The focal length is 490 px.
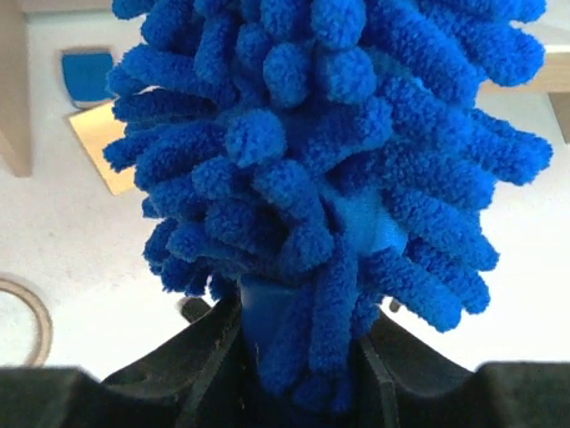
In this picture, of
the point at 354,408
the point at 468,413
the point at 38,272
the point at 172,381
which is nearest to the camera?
the point at 468,413

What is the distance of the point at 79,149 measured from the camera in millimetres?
424

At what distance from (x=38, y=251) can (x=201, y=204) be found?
0.344 m

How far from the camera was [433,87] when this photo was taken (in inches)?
3.22

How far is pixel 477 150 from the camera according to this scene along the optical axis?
0.281 feet

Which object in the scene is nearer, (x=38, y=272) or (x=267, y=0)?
(x=267, y=0)

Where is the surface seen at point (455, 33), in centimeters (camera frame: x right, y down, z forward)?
(3.0, -3.2, 8.5)

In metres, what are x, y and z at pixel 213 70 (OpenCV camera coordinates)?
(-0.013, -0.026, 0.089)

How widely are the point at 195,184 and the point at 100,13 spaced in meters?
0.449

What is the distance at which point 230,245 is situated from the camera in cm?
9.4

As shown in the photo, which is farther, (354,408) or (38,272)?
(38,272)

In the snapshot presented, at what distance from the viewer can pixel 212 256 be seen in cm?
10.0

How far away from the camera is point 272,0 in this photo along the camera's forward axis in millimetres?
80

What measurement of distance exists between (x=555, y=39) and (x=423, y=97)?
404 mm

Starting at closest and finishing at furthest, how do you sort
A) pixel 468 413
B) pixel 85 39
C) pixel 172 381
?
pixel 468 413 → pixel 172 381 → pixel 85 39

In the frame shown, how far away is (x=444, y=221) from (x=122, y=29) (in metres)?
0.458

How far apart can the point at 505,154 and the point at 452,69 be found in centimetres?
1.8

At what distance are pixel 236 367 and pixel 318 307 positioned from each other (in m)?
0.020

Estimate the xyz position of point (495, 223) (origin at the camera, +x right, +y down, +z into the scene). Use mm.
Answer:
(219, 10, 500)

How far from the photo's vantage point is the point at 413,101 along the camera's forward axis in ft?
0.267

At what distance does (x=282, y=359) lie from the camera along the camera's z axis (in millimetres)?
96

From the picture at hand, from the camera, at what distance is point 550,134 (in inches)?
22.03

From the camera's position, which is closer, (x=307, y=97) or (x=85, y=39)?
(x=307, y=97)
